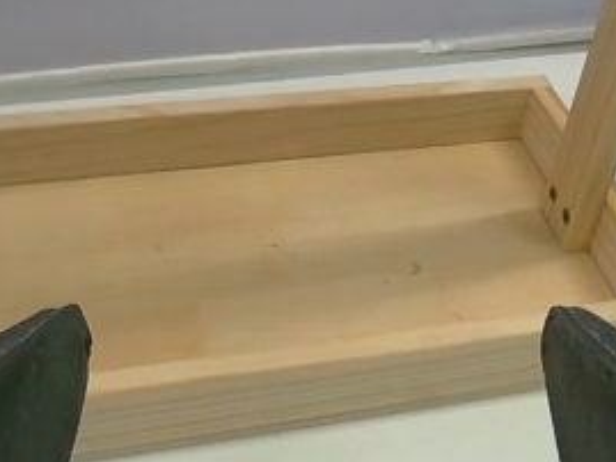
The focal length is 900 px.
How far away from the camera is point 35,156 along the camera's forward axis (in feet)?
1.95

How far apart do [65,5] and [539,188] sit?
0.38 meters

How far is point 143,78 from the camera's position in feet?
2.41

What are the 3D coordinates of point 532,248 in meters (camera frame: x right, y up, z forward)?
(0.148, -0.011, 0.586)

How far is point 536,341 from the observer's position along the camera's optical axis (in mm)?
476

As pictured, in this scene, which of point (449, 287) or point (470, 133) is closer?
point (449, 287)

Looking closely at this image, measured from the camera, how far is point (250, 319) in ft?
1.74

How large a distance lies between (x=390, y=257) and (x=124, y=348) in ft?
0.58

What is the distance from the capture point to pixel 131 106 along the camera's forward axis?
59.9 centimetres

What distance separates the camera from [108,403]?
43.5cm

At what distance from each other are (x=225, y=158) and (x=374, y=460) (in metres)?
0.25

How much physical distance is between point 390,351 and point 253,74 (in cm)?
36.1

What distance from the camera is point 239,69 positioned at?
0.75 metres

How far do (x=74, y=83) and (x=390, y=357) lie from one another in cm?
39.4

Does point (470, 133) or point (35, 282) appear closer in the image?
point (35, 282)

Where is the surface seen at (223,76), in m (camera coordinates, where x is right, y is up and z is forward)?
(-0.069, 0.128, 0.745)

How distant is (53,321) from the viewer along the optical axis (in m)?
0.14

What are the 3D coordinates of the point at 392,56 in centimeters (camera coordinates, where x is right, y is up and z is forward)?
(7.4, 15.2, 77.6)

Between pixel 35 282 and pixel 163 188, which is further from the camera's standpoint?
pixel 163 188

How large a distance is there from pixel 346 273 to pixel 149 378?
167 mm

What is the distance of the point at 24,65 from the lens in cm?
71.8
